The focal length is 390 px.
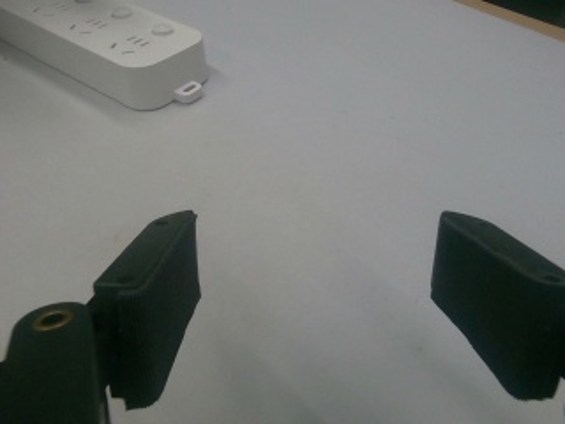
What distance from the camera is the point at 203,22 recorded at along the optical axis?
35.0 cm

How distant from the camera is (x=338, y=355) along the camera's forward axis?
0.15 meters

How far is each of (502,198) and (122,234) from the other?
20.5 cm

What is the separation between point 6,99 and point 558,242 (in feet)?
1.11

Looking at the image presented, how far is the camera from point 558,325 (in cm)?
7.1

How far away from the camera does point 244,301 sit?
0.16 m

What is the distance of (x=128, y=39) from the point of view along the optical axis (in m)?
0.25

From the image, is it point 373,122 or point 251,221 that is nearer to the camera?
point 251,221

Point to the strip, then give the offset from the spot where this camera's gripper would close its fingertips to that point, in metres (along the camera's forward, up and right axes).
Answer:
(97, 41), offset (0.134, 0.118, -0.127)

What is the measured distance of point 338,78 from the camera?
0.30m

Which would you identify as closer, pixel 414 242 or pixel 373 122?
pixel 414 242

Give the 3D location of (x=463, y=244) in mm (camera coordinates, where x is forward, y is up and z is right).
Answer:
(90, -8, 42)

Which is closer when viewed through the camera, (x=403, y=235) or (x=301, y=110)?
(x=403, y=235)

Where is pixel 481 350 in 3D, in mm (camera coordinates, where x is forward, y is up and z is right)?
(87, -31, 45)

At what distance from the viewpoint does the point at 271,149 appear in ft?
0.76

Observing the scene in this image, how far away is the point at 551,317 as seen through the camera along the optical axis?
71 mm

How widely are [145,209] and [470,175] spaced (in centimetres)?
18.6

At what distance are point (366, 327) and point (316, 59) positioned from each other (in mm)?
234
